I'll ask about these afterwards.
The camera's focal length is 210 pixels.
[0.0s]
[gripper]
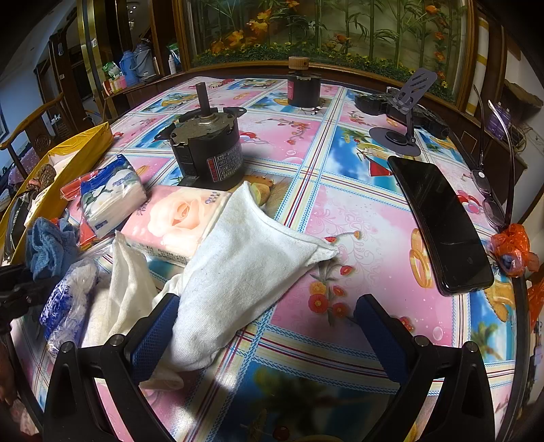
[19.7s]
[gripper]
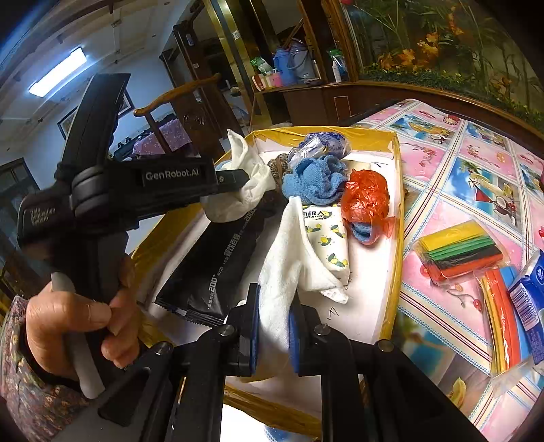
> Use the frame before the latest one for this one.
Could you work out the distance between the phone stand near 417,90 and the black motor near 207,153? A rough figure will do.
roughly 10 inches
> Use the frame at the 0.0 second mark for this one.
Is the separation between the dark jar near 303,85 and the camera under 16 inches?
yes
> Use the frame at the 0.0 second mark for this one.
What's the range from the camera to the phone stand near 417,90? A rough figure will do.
I'd estimate 6 inches.
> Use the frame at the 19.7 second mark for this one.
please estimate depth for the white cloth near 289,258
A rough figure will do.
Maybe 4 inches.
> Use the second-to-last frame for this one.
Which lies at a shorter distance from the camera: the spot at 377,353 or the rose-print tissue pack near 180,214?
I'd say the spot at 377,353.
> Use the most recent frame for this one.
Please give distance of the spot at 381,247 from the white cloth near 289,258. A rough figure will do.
Roughly 4 inches in a straight line.
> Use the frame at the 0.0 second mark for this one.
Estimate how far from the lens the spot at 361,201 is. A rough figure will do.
I'd say 6 inches.
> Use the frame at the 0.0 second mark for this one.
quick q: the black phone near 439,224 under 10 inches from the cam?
yes
